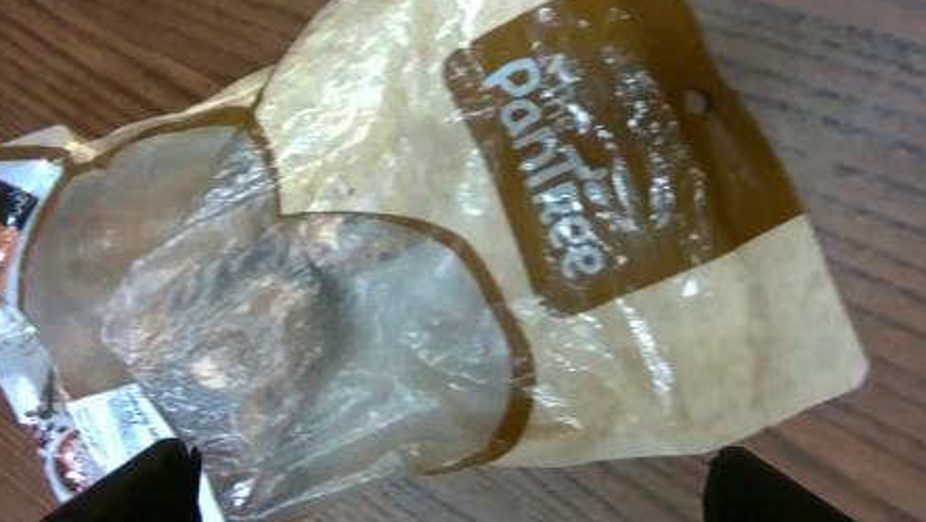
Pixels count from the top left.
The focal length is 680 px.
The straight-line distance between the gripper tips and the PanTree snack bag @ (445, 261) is 7.7 cm.
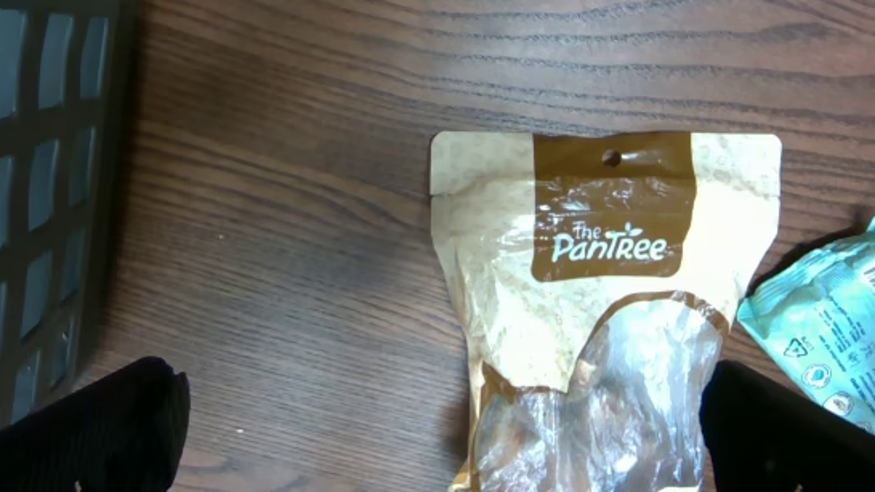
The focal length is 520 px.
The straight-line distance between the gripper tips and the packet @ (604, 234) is 14.6 cm.
